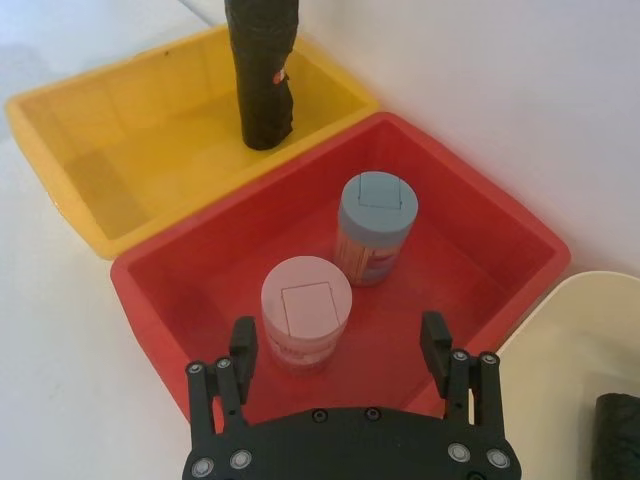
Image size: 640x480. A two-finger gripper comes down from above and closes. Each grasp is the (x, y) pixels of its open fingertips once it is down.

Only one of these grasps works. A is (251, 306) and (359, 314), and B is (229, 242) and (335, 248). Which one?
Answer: A

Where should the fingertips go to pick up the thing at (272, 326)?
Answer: [[246, 311], [362, 320]]

